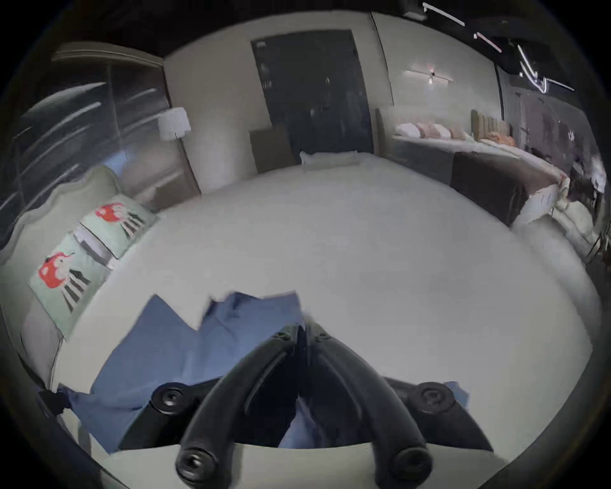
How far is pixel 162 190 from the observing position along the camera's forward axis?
1620 millimetres

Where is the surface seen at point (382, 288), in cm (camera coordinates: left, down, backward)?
(-11.1, 6.2, -24.3)

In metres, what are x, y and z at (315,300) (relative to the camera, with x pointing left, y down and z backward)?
(-0.014, 0.079, -0.253)

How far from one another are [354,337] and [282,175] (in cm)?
91.1

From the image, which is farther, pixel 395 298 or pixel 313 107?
pixel 313 107

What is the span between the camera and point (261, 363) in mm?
67

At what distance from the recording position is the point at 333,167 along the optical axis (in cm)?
84.1

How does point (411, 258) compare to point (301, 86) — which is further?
point (301, 86)

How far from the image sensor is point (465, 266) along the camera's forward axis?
8.97 inches

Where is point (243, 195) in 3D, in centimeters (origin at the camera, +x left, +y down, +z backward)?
(28.9, -23.1, -78.7)

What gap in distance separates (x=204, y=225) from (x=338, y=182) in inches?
20.56

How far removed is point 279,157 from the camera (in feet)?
5.268

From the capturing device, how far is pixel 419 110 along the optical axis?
1.897 metres

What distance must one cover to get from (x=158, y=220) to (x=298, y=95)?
2.306 metres

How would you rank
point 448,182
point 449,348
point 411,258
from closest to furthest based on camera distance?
point 449,348 < point 411,258 < point 448,182

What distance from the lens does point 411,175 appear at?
0.602 meters

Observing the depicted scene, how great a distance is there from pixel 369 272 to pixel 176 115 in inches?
90.91

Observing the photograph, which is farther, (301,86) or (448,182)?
(301,86)

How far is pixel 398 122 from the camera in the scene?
1.984 m

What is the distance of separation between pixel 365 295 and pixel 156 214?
1.378 m

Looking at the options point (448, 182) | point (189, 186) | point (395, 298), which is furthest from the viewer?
point (189, 186)

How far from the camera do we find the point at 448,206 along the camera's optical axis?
0.384 metres

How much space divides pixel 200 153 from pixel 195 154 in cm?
9.0
